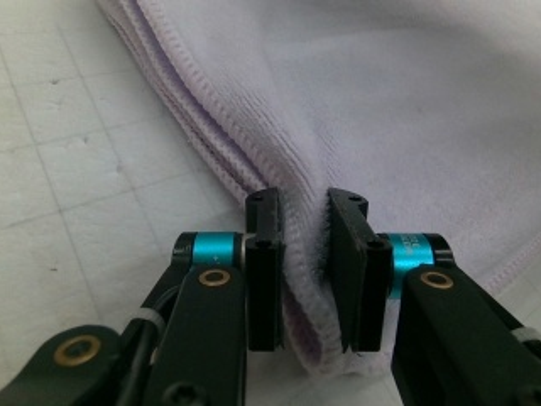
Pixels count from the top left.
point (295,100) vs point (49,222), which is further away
point (295,100)
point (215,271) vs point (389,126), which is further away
point (389,126)
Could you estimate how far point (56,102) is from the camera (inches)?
4.6 inches
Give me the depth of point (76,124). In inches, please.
4.5 inches
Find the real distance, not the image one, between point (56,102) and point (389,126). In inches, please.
5.0 inches
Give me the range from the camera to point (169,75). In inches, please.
4.4 inches
